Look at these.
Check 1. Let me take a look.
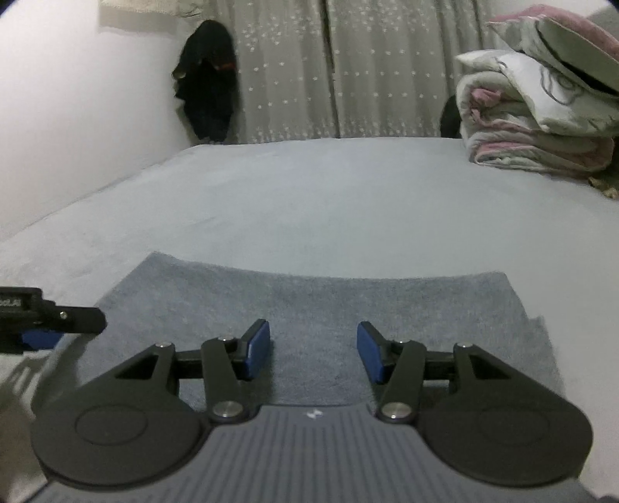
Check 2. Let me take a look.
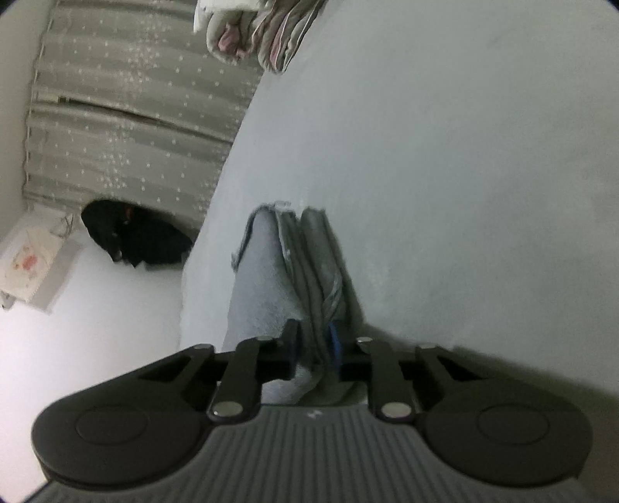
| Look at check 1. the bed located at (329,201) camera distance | 424 millimeters |
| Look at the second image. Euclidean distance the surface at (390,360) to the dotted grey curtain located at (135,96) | 2563 millimeters |
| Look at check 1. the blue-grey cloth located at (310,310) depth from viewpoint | 173 millimeters |
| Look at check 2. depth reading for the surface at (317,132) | 358 millimeters |
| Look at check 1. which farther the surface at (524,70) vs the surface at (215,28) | the surface at (215,28) |
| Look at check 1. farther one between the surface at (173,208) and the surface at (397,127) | the surface at (397,127) |
